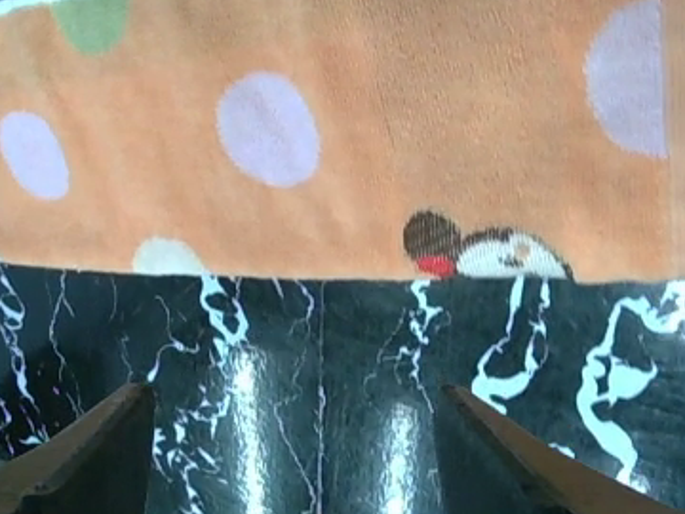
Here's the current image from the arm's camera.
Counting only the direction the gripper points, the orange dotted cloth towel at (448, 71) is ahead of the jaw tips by 13 centimetres.
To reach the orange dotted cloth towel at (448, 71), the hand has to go right.
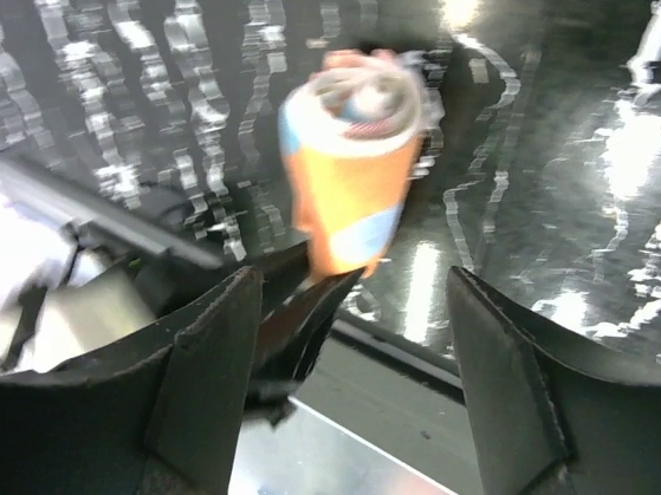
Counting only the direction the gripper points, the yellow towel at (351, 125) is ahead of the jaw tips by 7 centimetres.
